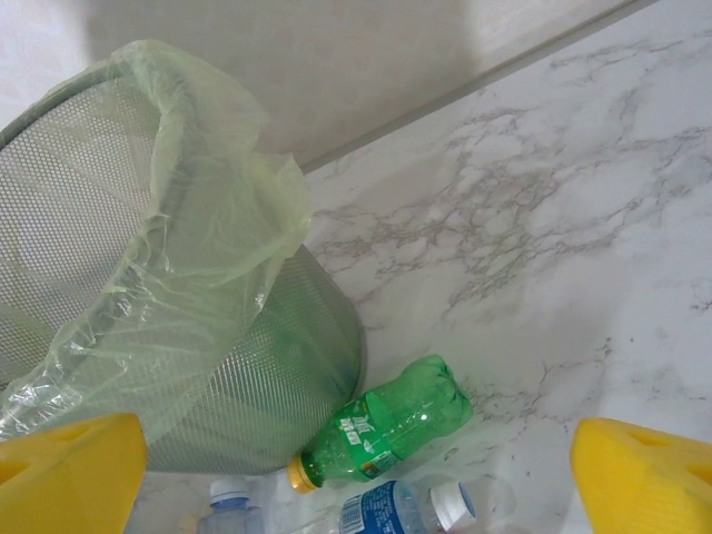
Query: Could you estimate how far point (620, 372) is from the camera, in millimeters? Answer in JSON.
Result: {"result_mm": 336}
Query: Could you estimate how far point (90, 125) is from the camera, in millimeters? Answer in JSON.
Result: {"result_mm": 334}
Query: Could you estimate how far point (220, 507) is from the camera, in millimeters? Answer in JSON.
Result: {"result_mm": 377}
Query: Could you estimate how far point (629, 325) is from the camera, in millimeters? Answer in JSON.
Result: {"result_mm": 349}
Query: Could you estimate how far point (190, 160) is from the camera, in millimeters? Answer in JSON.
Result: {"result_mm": 195}
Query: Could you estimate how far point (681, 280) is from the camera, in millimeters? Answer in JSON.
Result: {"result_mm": 348}
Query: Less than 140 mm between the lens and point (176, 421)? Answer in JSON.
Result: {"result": false}
